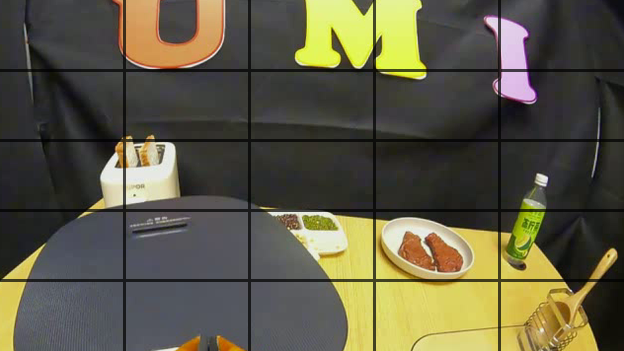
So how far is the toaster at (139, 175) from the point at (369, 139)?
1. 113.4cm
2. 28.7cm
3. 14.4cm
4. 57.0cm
4

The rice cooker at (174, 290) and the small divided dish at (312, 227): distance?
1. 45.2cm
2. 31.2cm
1

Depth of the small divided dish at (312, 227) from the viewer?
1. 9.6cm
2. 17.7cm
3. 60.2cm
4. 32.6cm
3

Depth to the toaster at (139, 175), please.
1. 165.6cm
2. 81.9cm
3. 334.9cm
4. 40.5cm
4

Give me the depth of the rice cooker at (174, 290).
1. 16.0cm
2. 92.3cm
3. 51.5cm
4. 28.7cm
1

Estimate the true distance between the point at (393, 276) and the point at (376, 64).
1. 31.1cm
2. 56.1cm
2

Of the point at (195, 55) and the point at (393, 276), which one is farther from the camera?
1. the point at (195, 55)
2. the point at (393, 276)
1

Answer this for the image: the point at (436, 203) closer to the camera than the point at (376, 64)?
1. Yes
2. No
2

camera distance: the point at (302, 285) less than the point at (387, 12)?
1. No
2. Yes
2

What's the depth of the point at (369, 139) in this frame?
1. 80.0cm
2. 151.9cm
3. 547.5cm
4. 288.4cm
1

